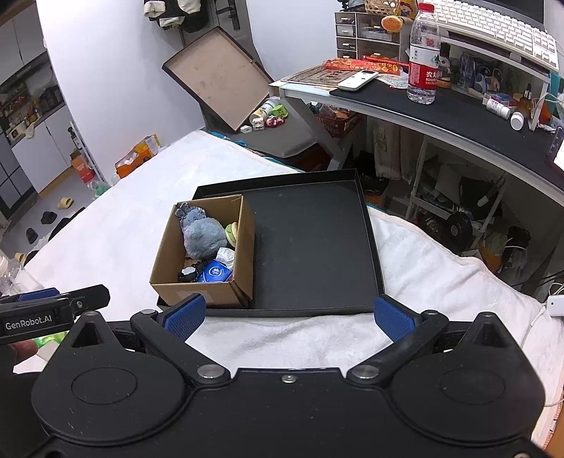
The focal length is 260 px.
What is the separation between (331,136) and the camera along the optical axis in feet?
2.830

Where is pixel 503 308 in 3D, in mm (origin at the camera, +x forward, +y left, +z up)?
(367, -414, -146)

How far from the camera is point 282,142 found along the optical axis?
88.6 centimetres

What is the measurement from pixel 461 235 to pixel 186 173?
2.961 feet

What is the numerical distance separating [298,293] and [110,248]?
539 mm

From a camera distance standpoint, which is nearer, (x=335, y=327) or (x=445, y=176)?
(x=335, y=327)

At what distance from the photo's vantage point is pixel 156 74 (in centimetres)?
143.9

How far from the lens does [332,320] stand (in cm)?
42.2

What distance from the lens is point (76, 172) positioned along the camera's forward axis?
2002 mm

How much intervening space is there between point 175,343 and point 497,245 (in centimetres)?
94.8

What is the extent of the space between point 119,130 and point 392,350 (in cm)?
197.2

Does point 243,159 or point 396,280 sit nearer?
point 396,280

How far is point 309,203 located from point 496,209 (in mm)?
637

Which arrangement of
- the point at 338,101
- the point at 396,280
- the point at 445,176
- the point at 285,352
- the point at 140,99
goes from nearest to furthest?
the point at 285,352
the point at 396,280
the point at 338,101
the point at 445,176
the point at 140,99

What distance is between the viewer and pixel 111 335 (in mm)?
65

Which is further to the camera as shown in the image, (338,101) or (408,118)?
(338,101)

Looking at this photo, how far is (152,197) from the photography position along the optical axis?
73.3cm

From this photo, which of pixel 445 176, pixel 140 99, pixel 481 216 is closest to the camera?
pixel 481 216

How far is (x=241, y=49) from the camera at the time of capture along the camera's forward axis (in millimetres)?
969

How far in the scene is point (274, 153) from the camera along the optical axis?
0.830 meters

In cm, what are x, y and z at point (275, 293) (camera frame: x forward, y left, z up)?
(47.6, 2.6, -11.1)

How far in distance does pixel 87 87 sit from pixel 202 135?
1117mm

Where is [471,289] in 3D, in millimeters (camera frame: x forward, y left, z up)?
(411, -351, -109)
